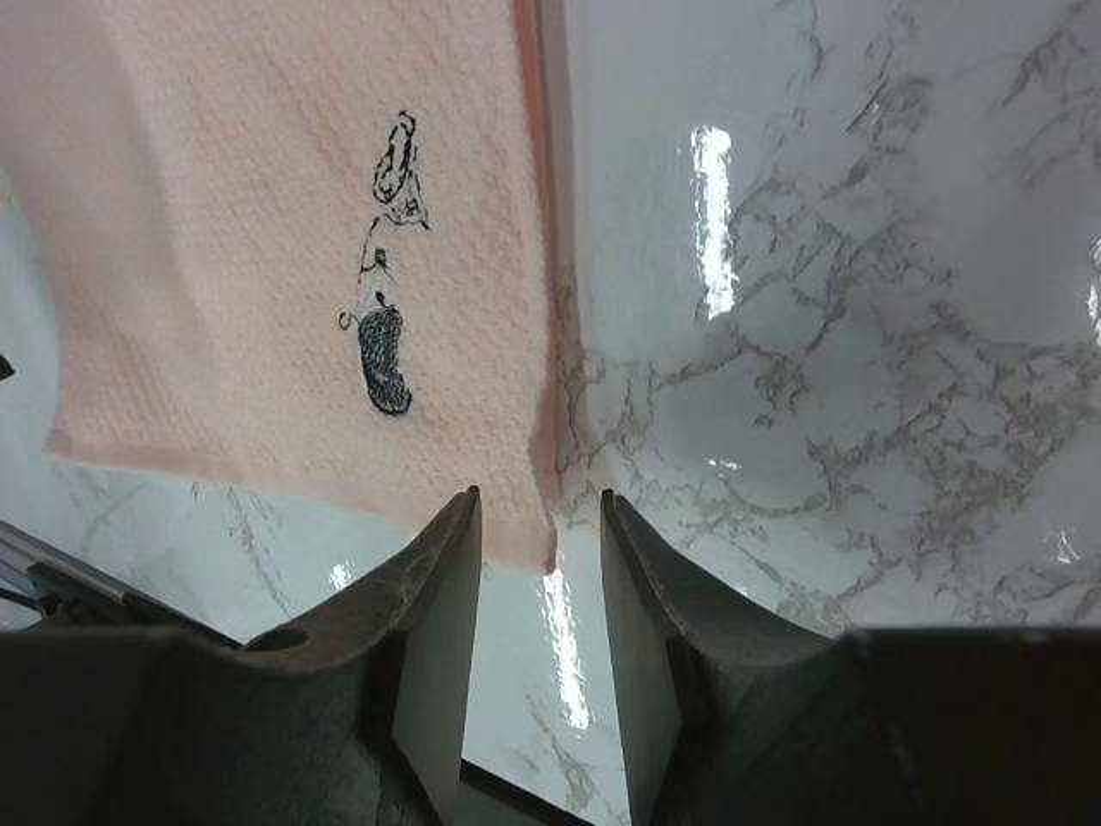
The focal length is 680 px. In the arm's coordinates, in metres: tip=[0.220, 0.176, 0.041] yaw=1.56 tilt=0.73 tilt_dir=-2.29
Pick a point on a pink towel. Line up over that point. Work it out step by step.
Pink towel: at (281, 197)
Where the gripper would land: (608, 453)
Offset right in the picture ≈ -0.106 m
Offset up in the picture ≈ 0.059 m
Picture right, in the arm's axes = (cos(yaw), sin(yaw)) = (cos(1.56), sin(1.56)) = (0.011, 1.000)
Picture up, in the arm's axes = (-sin(yaw), cos(yaw)) = (-1.000, 0.011)
Move = offset right × picture right + offset up × picture up = -0.106 × (0.011, 1.000) + 0.059 × (-1.000, 0.011) = (-0.060, -0.105) m
Target = tip + move = (0.220, 0.176) + (-0.060, -0.105) = (0.160, 0.071) m
Distance to move = √((-0.060)² + (-0.105)²) = 0.121 m
Lined up already (within 0.02 m)? 0.121 ≥ 0.02, so no
